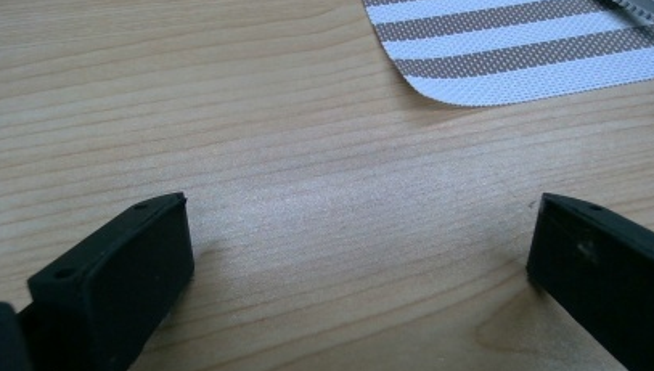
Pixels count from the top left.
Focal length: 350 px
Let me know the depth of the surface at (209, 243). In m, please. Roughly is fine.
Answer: 0.10 metres
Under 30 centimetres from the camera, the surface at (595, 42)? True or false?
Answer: true
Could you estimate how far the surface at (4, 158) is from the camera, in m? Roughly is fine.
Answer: 0.11 metres
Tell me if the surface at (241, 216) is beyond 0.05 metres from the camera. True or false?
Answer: true
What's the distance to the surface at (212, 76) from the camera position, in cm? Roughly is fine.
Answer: 13 centimetres
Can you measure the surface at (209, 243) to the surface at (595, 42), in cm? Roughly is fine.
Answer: 16 centimetres
